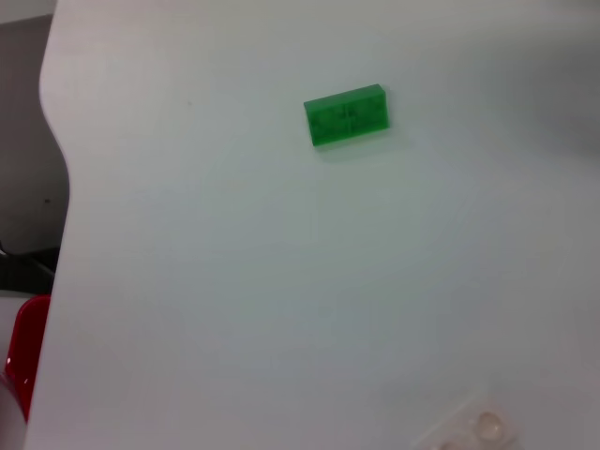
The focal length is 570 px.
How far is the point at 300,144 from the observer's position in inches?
9.02

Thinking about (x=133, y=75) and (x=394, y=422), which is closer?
(x=394, y=422)

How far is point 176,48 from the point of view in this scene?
250 mm

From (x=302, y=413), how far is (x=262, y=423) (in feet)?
0.045

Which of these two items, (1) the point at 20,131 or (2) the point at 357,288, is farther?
(1) the point at 20,131

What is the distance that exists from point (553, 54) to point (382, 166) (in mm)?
86

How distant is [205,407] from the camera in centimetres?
19.7

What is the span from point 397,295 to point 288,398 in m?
0.053

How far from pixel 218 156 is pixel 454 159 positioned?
3.68 inches

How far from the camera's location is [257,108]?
236mm

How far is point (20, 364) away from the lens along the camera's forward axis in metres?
0.666

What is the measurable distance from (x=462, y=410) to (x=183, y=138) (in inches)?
5.83

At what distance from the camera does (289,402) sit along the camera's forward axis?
0.196 metres

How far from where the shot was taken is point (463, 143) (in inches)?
8.83

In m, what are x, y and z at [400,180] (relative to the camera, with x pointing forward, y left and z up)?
(0.221, -0.037, 0.018)

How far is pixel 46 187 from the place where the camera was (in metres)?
0.760

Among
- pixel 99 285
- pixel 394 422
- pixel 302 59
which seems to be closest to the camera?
pixel 394 422

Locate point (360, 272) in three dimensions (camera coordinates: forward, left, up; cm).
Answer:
(20.9, -2.0, -1.7)

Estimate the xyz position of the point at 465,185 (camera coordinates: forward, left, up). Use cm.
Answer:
(21.8, -6.1, 1.6)

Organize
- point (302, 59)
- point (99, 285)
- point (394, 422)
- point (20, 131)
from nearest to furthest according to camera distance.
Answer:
point (394, 422) < point (99, 285) < point (302, 59) < point (20, 131)

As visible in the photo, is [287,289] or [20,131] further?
[20,131]

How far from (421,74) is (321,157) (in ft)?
0.183

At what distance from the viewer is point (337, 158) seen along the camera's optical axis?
226 millimetres
